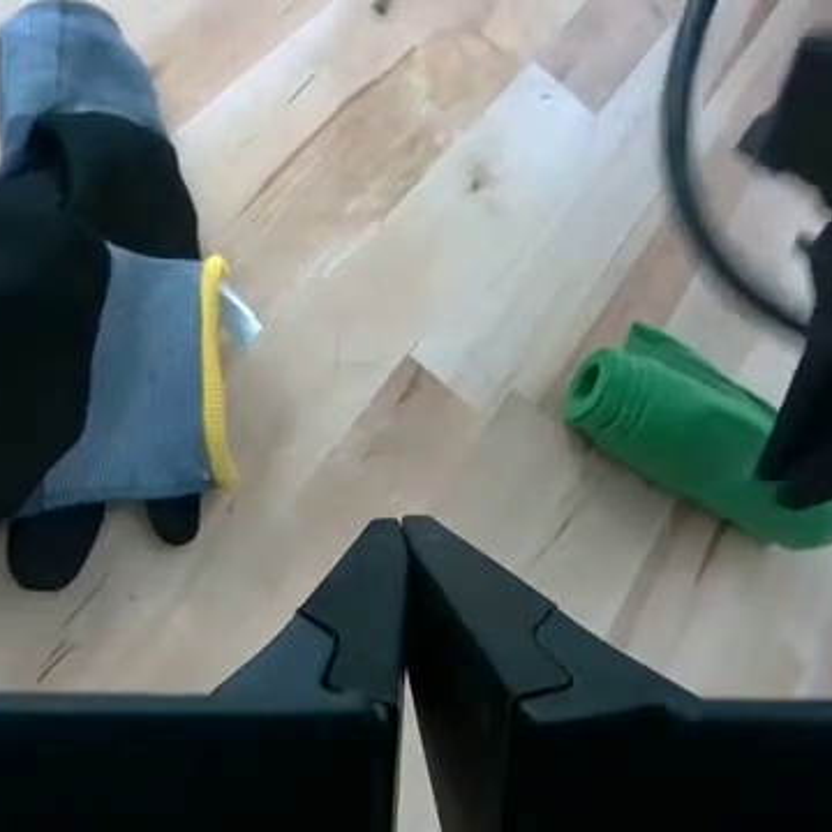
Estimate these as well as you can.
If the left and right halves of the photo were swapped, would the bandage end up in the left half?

yes

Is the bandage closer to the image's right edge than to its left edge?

yes

